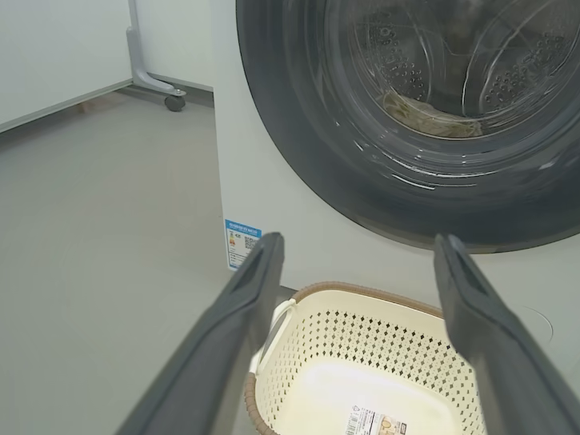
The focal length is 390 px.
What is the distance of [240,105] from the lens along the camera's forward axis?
53.2 cm

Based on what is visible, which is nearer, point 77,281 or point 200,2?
point 77,281

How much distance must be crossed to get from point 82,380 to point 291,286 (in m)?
0.325

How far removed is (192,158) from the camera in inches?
44.57

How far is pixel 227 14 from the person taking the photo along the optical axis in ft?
1.524

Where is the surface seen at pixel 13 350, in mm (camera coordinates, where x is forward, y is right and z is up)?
(655, -406, -196)

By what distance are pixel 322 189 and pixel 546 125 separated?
0.909 feet

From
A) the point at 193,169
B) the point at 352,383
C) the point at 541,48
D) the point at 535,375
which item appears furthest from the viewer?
the point at 193,169

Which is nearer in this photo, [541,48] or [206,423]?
[206,423]

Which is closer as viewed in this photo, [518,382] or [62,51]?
[518,382]

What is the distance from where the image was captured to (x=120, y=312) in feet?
2.347

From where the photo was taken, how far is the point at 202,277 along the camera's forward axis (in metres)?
0.783

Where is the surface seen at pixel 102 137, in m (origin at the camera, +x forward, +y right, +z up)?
(1.205, -0.531, 0.231)

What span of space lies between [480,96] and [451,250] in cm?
41.3

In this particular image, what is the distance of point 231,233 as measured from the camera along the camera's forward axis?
693 mm

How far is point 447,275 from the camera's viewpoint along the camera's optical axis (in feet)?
0.284

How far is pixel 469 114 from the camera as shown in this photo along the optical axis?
44.3cm

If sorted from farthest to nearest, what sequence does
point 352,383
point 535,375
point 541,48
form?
point 352,383 → point 541,48 → point 535,375

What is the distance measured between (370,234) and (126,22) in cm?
125.4

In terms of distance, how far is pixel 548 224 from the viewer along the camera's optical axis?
15.45 inches

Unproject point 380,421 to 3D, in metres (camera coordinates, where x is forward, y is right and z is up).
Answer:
(0.540, 0.124, -0.279)

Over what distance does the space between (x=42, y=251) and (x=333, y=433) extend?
25.17 inches

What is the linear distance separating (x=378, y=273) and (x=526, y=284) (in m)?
0.210
